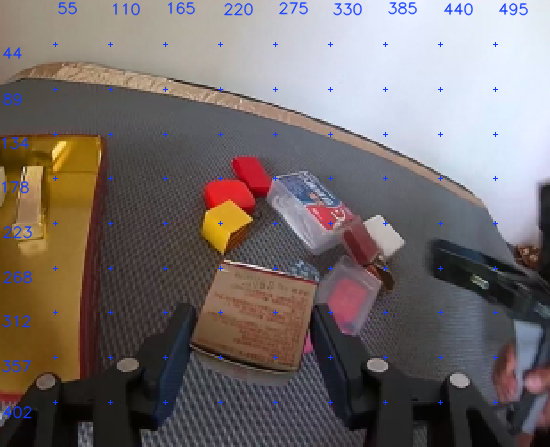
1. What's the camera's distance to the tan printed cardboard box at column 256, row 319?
About 10.1 cm.
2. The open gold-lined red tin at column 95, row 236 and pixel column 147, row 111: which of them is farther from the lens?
Pixel column 147, row 111.
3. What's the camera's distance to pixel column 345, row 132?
About 55.5 cm.
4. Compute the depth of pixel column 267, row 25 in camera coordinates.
About 45.7 cm.
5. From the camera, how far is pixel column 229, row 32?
About 46.3 cm.
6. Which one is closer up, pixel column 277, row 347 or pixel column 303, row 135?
Pixel column 277, row 347.
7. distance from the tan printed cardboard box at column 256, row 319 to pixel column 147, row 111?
About 38.5 cm.
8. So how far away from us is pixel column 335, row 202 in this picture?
About 31.1 cm.
